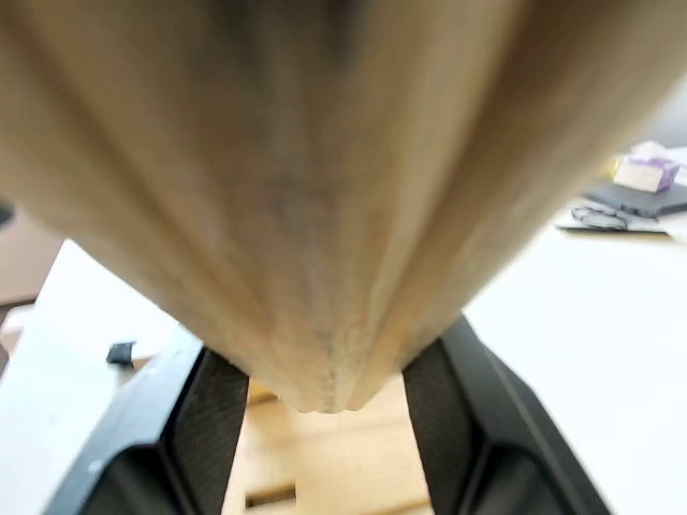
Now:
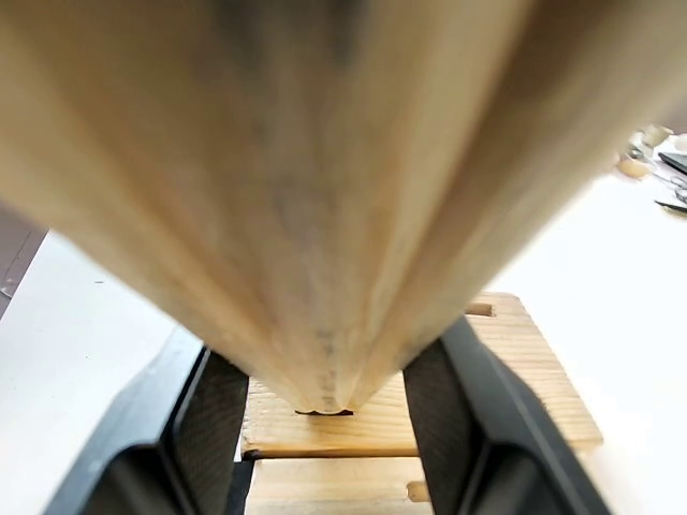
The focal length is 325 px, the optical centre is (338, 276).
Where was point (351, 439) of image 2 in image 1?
out of view
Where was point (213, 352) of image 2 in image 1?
on the gripper
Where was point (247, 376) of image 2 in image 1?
on the gripper
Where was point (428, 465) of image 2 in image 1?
on the gripper
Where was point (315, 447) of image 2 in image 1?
out of view
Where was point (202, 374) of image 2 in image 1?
on the gripper
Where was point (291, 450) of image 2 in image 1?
out of view
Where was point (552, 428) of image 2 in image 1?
on the gripper
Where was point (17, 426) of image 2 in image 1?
out of view
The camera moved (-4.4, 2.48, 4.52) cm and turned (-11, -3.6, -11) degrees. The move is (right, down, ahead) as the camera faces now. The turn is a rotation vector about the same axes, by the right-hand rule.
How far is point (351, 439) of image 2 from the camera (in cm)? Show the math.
In image 1: out of view, so can't triangulate
Estimated depth ~ 11.1 cm
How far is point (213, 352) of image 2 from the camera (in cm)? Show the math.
In image 1: it moves with the camera, so can't triangulate
Estimated depth ~ 6.6 cm
